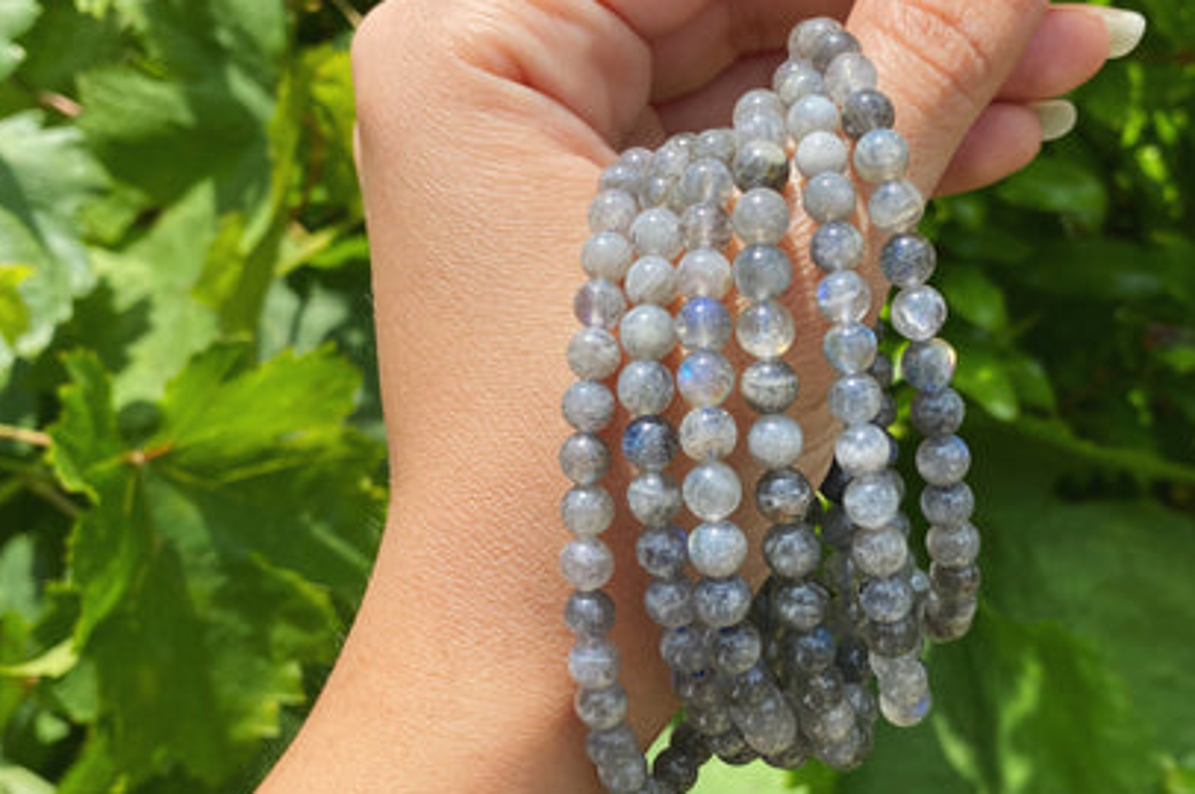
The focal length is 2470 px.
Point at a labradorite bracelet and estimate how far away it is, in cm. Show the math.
Position in the image: (707, 466)
Edge pixels: (749, 760), (807, 19)
Span in pixels = sqrt((807 - 749)^2 + (760 - 19)^2) = 743 px
True span ≈ 8.8 cm
Depth = focal length * true span / span in pixels = 2470 * 8.8 / 743 = 29.3 cm
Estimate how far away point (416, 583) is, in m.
0.305
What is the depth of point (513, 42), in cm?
33.2
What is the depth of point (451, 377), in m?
0.315
